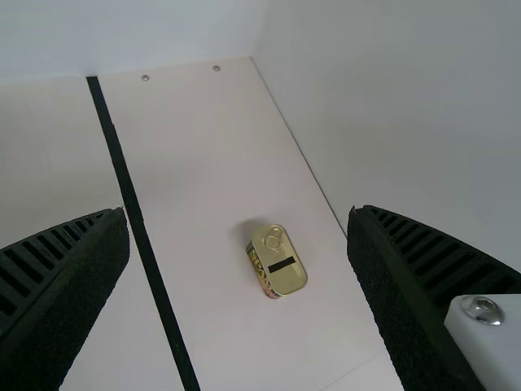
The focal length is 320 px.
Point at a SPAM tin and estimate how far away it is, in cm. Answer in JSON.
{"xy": [273, 257], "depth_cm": 45.2}
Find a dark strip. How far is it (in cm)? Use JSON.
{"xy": [172, 331], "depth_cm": 42.1}
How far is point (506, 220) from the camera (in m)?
0.316
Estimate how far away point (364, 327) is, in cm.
48.6
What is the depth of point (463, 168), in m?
0.340
